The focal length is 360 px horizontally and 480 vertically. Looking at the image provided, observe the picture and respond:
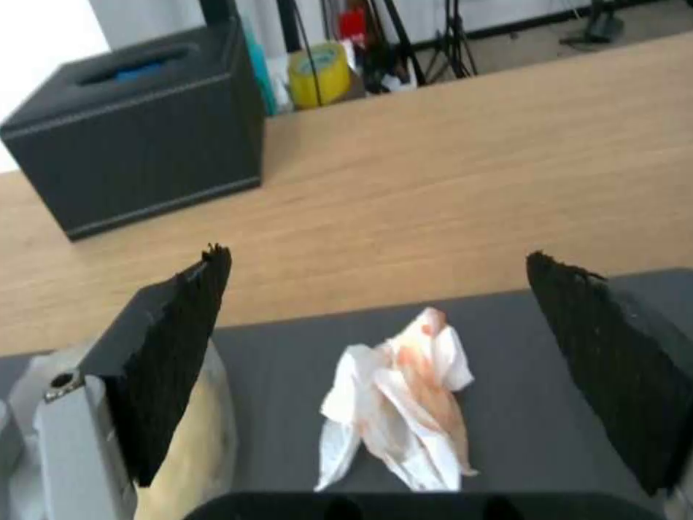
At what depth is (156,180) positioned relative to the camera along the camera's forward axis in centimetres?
33.6

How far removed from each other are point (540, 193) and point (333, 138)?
21.0cm

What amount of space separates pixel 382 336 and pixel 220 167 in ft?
0.680

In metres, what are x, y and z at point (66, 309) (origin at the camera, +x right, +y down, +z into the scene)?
(-0.241, 0.032, 0.306)

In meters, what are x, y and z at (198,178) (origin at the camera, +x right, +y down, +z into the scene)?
(-0.143, -0.059, 0.344)

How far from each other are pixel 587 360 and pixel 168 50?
0.392 metres

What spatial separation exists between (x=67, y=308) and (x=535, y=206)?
1.327 ft

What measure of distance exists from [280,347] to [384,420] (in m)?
0.096

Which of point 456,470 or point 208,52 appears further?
point 208,52

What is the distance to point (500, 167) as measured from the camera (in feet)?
1.074

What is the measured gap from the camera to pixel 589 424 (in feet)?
0.633

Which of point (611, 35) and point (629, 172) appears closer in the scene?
point (629, 172)

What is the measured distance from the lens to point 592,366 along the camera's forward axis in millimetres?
93

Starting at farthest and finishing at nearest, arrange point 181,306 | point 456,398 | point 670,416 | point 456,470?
point 456,398 → point 456,470 → point 181,306 → point 670,416

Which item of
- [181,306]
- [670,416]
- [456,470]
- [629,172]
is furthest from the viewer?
[629,172]

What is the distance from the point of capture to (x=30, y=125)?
296mm

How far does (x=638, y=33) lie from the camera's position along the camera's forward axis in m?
2.003

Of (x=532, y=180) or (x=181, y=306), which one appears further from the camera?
(x=532, y=180)

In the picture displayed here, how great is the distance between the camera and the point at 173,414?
89 mm

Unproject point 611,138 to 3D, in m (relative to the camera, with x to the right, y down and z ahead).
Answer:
(0.251, -0.086, 0.333)

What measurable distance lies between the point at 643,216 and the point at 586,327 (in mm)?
247

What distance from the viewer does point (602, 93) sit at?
0.379 metres

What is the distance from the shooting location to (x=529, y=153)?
1.099ft
